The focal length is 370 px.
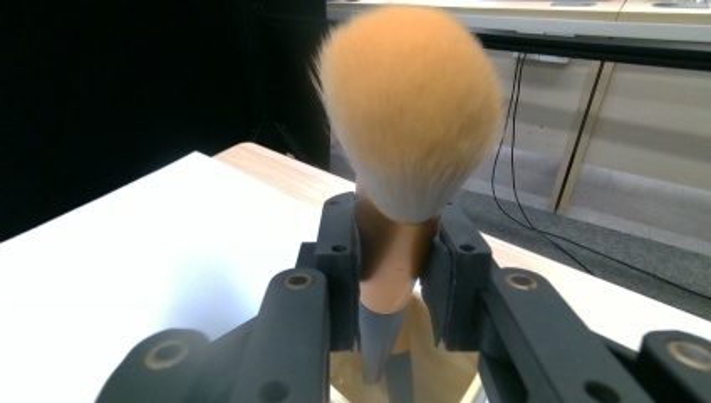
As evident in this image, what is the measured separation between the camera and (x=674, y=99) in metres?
1.045

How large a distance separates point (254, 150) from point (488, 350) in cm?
65.0

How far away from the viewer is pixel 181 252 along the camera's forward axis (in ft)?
1.422

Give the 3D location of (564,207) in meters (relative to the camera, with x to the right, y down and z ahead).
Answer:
(0.821, 0.026, 1.422)

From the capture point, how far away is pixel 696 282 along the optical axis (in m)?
1.173

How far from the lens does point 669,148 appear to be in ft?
3.645

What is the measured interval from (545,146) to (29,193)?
1.638 m

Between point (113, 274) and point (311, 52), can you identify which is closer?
point (113, 274)

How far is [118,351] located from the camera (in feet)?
1.085

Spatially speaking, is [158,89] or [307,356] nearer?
[307,356]

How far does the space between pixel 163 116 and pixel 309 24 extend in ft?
1.954

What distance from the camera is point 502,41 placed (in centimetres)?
88.9

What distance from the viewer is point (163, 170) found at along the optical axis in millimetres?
596

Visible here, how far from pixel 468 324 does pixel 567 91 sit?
1351mm

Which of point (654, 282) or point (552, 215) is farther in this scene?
point (552, 215)

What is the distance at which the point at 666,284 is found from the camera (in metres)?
1.184

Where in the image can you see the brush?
[411,109]

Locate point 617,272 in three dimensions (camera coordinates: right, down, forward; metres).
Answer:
(0.900, 0.247, 1.237)
